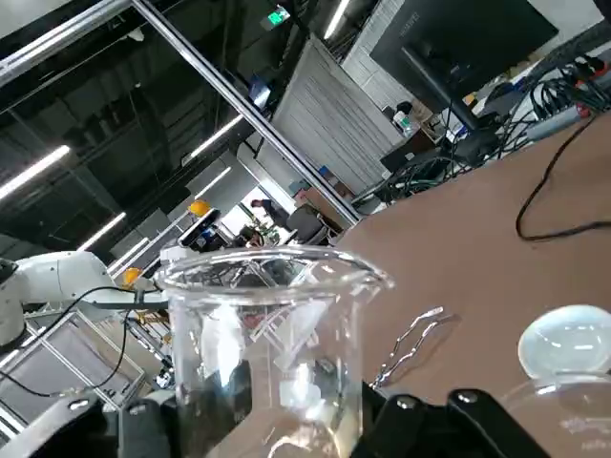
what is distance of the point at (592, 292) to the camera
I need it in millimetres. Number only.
307
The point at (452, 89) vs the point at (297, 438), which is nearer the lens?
point at (297, 438)
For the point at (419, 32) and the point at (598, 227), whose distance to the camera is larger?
point at (419, 32)
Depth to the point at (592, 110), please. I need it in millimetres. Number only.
567
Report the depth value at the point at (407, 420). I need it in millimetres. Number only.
104
